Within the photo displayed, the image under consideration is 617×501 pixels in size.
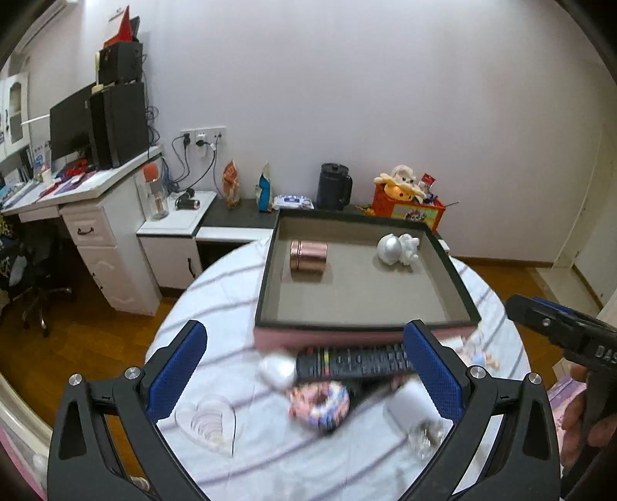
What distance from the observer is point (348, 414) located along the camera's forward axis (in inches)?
7.95

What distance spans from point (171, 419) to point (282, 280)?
243mm

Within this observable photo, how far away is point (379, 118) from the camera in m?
0.97

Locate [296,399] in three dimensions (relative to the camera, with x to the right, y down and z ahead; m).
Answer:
(-0.006, 0.140, 0.197)

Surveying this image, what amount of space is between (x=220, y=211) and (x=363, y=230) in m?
0.85

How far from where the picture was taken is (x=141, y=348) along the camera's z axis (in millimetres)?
888

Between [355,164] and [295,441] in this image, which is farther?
[355,164]

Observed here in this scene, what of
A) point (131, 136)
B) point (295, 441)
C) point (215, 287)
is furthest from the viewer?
point (131, 136)

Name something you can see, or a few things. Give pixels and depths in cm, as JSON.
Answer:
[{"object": "white-and-silver figurine", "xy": [397, 249], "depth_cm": 37.0}, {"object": "black remote", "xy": [353, 363], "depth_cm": 22.1}, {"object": "tray", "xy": [459, 296], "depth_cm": 28.5}, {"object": "copper canister", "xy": [308, 256], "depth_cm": 35.3}]

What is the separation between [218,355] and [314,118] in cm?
105.4

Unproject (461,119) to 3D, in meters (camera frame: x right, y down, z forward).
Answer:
(0.860, -0.725, 0.917)

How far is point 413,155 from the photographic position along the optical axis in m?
1.08

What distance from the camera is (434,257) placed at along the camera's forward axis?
1.221 feet

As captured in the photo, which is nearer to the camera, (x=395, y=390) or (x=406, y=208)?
(x=395, y=390)

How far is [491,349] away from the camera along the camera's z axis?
0.25 meters

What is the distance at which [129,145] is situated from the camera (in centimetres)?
76.0

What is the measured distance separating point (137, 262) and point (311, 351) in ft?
3.31

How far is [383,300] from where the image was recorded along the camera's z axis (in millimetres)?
326
